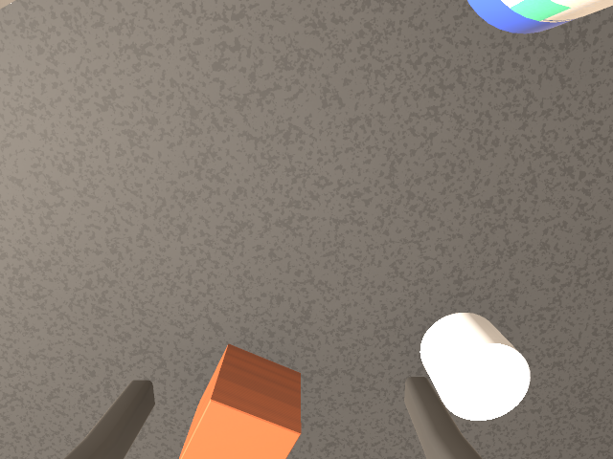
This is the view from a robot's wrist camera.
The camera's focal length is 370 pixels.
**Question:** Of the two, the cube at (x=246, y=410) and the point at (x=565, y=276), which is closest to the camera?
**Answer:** cube at (x=246, y=410)

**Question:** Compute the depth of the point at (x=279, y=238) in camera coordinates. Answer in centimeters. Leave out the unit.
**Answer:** 14.4

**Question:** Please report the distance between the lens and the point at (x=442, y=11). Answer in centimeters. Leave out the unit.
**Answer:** 12.4

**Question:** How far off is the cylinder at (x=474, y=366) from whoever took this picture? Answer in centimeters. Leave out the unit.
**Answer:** 13.4

